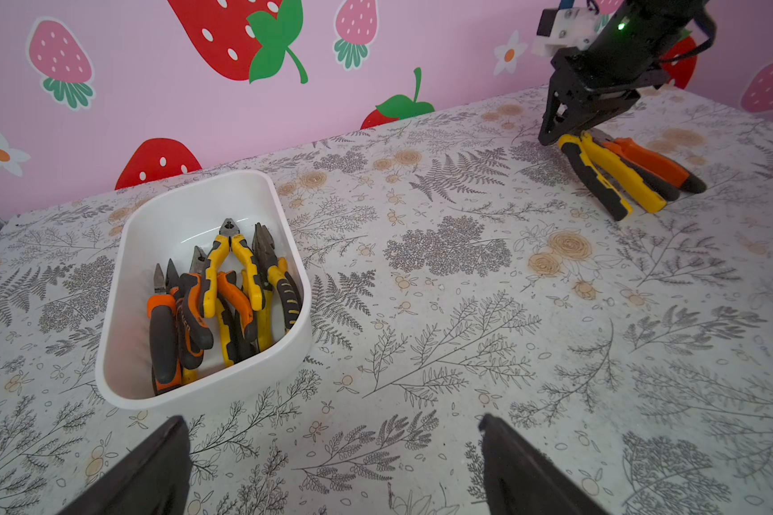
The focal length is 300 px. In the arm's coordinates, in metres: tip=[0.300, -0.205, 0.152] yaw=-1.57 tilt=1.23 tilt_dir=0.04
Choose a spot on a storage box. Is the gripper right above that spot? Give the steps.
Storage box: at (171, 229)
Spot straight below the gripper: (368, 497)
Gap right in the image ≈ -0.215 m
Gap up in the image ≈ 0.235 m
Image right, in the arm's axes = (cos(yaw), sin(yaw)) = (cos(-1.57), sin(-1.57)) = (0.001, -1.000)
Image up, in the arm's axes = (-sin(yaw), cos(yaw)) = (1.000, 0.001)
Move = gap right * image right + gap up * image up = -0.215 * (0.001, -1.000) + 0.235 * (1.000, 0.001) = (0.235, 0.215) m
Goal = tip + move = (0.300, -0.205) + (0.235, 0.215) = (0.535, 0.010) m
Length of the move = sqrt(0.235^2 + 0.215^2) = 0.319 m
Lined up (within 0.02 m)? 0.319 >= 0.02, so no
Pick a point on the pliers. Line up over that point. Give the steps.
Pliers: at (213, 276)
Spot straight below the gripper: (368, 497)
Gap right in the image ≈ -0.125 m
Gap up in the image ≈ 0.142 m
Image right, in the arm's axes = (cos(yaw), sin(yaw)) = (cos(-1.57), sin(-1.57)) = (0.001, -1.000)
Image up, in the arm's axes = (-sin(yaw), cos(yaw)) = (1.000, 0.001)
Move = gap right * image right + gap up * image up = -0.125 * (0.001, -1.000) + 0.142 * (1.000, 0.001) = (0.142, 0.125) m
Goal = tip + move = (0.300, -0.205) + (0.142, 0.125) = (0.442, -0.080) m
Length of the move = sqrt(0.142^2 + 0.125^2) = 0.189 m
Lined up before the move (within 0.02 m)? 0.189 >= 0.02, so no
